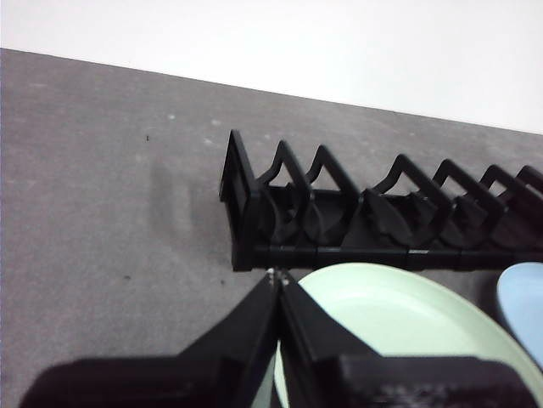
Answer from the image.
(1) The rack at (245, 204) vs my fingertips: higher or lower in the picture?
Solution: higher
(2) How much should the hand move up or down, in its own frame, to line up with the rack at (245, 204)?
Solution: down 3.4cm
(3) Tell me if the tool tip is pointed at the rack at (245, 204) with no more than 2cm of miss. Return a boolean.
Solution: false
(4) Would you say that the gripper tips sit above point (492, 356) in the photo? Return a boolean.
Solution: true
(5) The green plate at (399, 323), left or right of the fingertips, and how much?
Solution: right 9.9cm
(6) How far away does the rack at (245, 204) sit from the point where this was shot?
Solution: around 29.9cm
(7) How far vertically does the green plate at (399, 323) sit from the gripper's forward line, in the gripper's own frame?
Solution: down 13.2cm
